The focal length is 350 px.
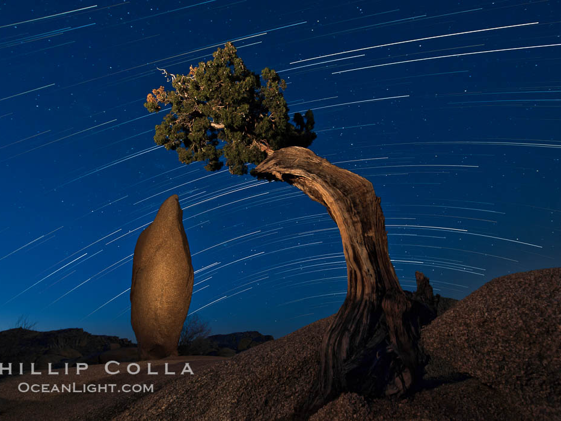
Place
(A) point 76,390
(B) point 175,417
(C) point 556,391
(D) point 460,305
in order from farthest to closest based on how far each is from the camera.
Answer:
(A) point 76,390, (D) point 460,305, (B) point 175,417, (C) point 556,391

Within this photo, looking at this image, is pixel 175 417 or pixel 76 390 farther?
pixel 76 390

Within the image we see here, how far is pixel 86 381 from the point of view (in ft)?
34.3

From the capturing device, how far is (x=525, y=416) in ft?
18.0

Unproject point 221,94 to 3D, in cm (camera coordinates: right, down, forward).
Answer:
(-173, -340, 1015)

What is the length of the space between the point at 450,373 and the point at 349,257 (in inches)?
115

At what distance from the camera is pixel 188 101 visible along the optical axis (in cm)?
1088

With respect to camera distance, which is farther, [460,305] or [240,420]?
[460,305]

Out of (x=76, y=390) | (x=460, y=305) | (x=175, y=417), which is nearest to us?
(x=175, y=417)

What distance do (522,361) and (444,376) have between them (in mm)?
1308

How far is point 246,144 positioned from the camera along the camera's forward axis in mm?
10702

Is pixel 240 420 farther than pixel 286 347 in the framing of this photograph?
No

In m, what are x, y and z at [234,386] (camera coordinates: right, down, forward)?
(-0.93, 3.53, 7.00)

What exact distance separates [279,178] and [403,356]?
5174 mm

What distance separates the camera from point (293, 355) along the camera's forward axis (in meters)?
7.71

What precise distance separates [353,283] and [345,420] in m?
3.02

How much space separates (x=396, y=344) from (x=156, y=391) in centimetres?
548

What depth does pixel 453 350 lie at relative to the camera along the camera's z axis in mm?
7099

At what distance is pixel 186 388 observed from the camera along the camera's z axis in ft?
24.5

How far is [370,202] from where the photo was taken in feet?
26.6

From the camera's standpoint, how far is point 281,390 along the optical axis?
6802 millimetres

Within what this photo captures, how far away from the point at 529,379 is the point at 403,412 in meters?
2.23

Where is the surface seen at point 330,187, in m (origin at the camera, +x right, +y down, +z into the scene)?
(1.18, -0.56, 8.32)
